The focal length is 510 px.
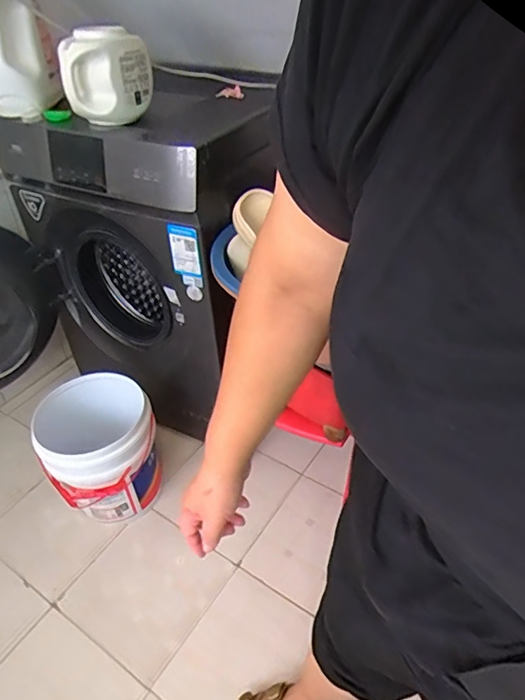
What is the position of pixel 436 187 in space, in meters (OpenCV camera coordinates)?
(0.070, -0.066, 0.204)

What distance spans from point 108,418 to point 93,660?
1.689 feet

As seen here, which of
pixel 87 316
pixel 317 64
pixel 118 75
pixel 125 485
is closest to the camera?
pixel 317 64

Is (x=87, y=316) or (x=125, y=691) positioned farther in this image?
(x=87, y=316)

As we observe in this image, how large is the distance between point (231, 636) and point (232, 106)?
3.875 feet

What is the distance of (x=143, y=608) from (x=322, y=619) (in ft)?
1.815

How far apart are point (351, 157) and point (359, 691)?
28.87 inches

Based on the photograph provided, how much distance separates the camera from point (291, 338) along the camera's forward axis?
446 mm

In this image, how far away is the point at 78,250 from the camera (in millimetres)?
1246

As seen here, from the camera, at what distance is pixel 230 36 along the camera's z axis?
1.238 metres

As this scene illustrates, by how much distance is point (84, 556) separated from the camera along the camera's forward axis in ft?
4.101

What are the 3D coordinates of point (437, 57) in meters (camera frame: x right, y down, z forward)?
(0.069, -0.115, 0.199)

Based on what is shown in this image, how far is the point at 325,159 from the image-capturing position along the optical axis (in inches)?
10.43

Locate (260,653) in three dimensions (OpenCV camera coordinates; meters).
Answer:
(-0.004, 0.640, 1.069)

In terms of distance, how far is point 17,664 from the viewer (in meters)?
1.075

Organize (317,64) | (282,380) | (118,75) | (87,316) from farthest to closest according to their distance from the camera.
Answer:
(87,316), (118,75), (282,380), (317,64)

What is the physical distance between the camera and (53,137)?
105.8 centimetres

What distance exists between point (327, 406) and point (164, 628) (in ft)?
2.000

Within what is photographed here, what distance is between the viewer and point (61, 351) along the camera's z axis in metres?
1.741

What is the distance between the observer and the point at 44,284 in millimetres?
1314

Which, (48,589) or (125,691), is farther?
(48,589)

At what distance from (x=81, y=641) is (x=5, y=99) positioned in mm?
1181

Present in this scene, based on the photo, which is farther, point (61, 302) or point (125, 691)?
point (61, 302)
